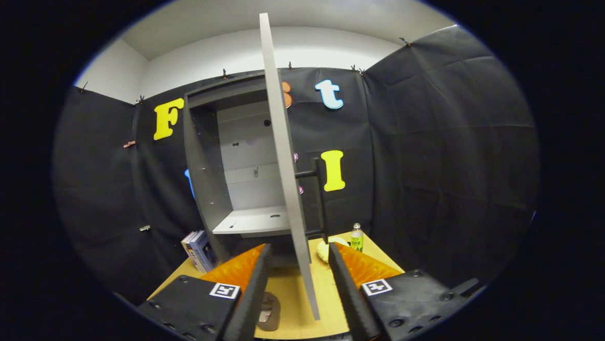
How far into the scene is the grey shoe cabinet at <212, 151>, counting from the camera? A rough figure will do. Roughly 0.69m from the viewpoint.
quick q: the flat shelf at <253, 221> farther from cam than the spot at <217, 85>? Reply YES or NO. YES.
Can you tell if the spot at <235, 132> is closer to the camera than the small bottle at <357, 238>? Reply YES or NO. NO.
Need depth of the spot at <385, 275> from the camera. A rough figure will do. That's 0.07m.
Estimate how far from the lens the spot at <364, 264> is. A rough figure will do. It's about 0.09m away.
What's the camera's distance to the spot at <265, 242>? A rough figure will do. Estimated at 0.76m.
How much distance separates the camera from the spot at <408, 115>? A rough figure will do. 0.77m or so.
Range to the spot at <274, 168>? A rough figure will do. That's 0.80m.
